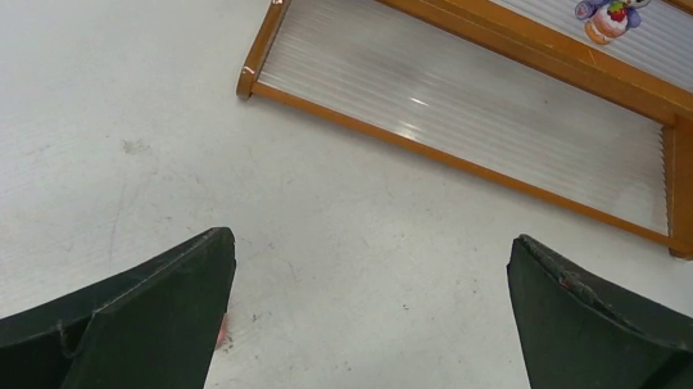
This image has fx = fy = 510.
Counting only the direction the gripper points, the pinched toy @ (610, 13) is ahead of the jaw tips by 0.26 m.
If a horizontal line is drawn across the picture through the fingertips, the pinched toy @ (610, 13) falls above it.
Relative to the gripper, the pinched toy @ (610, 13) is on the right.
